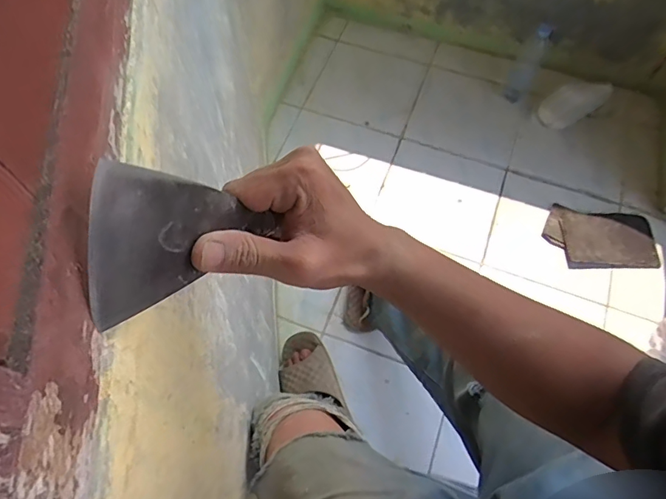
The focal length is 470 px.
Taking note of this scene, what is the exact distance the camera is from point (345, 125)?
1.296 meters

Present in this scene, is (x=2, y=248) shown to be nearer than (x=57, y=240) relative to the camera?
Yes

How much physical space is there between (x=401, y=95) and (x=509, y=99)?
30.8 cm

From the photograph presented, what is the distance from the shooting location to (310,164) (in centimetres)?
25.8

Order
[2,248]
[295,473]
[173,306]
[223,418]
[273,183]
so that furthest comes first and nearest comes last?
[295,473] → [223,418] → [173,306] → [273,183] → [2,248]

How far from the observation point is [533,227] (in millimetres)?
1236

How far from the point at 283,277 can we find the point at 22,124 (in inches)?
5.21

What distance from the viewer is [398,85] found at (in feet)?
4.530

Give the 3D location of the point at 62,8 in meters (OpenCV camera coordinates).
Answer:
(-0.120, -0.107, 0.209)

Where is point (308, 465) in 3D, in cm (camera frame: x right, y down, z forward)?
(-2.4, 21.9, 47.5)

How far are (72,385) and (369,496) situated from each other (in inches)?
14.44

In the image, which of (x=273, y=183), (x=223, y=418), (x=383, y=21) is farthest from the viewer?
(x=383, y=21)

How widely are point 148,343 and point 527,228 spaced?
116.9 centimetres

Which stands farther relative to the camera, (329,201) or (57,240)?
(329,201)

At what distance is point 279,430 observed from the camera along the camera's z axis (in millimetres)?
518

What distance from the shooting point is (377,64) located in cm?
137.2

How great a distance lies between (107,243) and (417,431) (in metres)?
0.904

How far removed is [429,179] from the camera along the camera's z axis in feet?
4.200

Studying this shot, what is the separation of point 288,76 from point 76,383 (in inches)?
52.24

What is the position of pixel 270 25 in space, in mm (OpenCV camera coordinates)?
(-156, -559, 1169)

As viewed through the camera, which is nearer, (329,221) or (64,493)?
(64,493)

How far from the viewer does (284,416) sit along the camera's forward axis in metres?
0.527

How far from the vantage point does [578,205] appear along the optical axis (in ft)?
4.396
